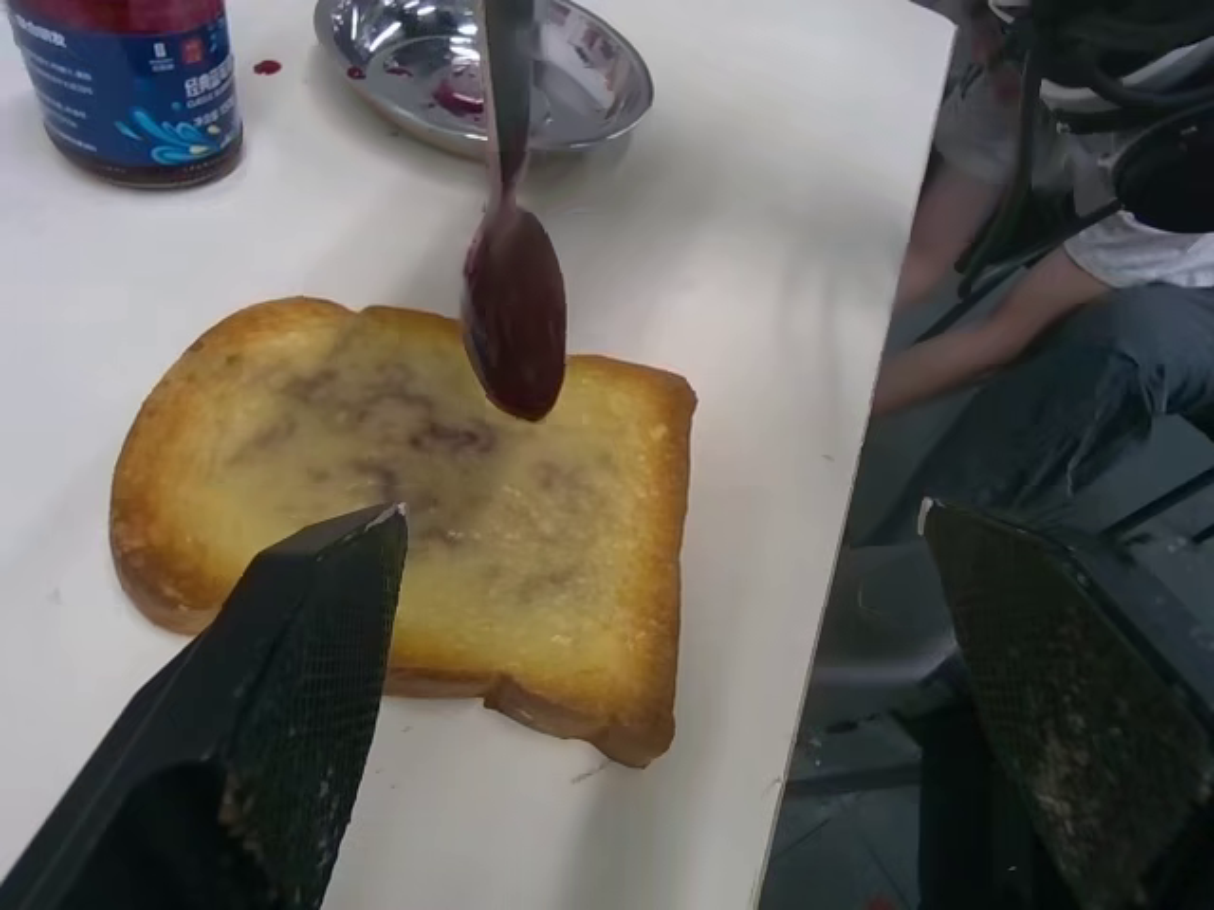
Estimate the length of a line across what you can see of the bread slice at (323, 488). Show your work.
True size ≈ 13.9 cm
Edge pixels: (125, 440), (677, 575)
Size in pixels = √((677 − 125)² + (575 − 440)²) = 568 px
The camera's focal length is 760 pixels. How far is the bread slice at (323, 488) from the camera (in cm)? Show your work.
Depth = focal length × true size ÷ size in pixels = 760 × 13.9 ÷ 568 = 18.6 cm
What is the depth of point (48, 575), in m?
0.168
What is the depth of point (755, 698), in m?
0.194
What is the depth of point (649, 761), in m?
0.172
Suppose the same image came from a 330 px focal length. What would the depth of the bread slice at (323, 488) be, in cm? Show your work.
Depth = focal length × true size ÷ size in pixels = 330 × 13.9 ÷ 568 = 8.1 cm
